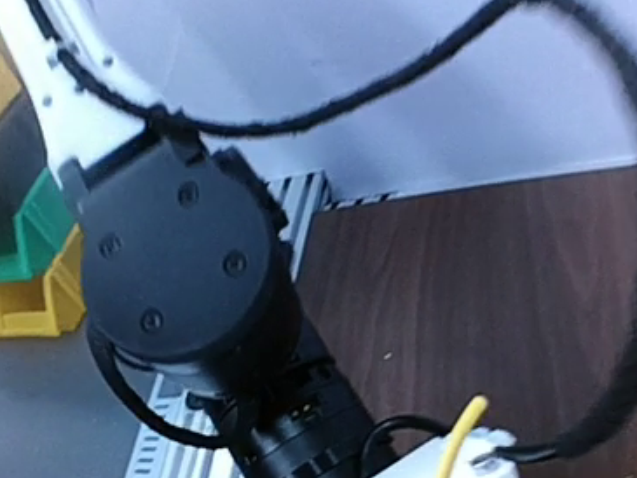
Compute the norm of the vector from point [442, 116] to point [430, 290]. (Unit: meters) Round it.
0.21 m.
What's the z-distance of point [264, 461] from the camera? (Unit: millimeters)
198 mm.
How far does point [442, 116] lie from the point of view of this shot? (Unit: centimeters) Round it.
62 cm.
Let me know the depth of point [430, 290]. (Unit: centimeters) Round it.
52 cm.
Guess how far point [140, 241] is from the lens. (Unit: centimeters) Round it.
16 cm.
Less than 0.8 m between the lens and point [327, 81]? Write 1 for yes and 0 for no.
1
